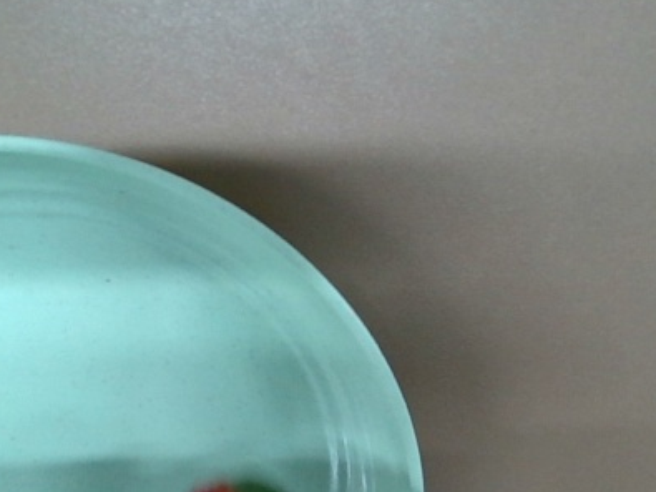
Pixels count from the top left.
The plate at pixel (75, 329) has a depth from the camera of 16.5 cm.
In camera coordinates, the point at (281, 346) has a depth of 16.9 cm.
A straight line from the plate at pixel (75, 329) to the point at (105, 394) would be 2.0 cm long.
The point at (337, 55) lies at roughly 16.1 cm from the camera.
Along the depth axis, the point at (542, 462) lies beyond the point at (128, 83) by 3.6 cm.
The z-distance from the camera to the point at (72, 481) is 17.4 cm.
